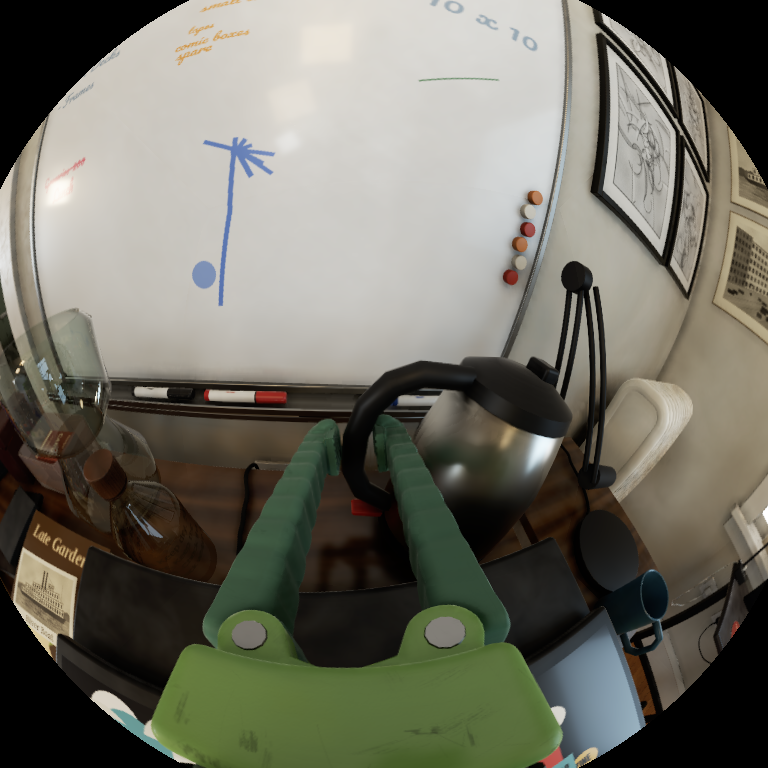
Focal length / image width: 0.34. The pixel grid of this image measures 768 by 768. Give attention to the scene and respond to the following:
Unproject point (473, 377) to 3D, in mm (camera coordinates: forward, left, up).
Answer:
(191, -69, 5)

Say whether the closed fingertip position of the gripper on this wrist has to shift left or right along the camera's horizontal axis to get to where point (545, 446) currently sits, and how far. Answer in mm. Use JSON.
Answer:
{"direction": "right", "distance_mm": 148}

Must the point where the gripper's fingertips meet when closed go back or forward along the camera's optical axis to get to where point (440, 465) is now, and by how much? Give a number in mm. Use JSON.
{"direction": "back", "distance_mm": 25}

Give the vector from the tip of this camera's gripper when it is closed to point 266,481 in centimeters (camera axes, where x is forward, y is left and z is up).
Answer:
(9.6, 14.2, -8.7)

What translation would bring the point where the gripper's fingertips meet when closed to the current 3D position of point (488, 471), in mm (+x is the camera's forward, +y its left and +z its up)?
(-48, -103, -16)

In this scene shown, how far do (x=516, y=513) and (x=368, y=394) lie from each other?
16.8cm

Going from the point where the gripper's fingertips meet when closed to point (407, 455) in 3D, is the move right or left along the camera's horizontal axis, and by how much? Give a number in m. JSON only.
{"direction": "right", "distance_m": 0.038}

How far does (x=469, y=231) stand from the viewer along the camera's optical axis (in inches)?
12.03

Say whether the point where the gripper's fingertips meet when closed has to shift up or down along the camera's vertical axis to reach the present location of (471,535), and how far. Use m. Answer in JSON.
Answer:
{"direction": "down", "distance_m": 0.085}

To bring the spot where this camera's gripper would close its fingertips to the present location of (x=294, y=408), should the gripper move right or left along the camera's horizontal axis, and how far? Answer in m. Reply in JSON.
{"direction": "left", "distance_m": 0.110}

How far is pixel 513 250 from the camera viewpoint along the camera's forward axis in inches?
12.96

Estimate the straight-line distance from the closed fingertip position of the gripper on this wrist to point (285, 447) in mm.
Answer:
330

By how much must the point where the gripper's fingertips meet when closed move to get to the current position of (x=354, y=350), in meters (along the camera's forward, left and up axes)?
(0.158, 0.020, 0.101)

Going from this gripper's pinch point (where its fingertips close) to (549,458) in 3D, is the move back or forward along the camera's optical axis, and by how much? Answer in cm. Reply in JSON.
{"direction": "back", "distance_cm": 5.0}

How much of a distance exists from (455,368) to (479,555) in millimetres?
197

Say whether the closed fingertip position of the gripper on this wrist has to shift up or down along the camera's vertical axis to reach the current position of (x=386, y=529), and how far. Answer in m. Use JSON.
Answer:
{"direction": "down", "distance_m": 0.111}

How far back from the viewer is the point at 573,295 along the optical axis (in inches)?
15.99

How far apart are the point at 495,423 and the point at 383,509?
155mm

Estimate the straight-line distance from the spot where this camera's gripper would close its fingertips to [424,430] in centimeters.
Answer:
6.2

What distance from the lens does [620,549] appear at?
24.5cm
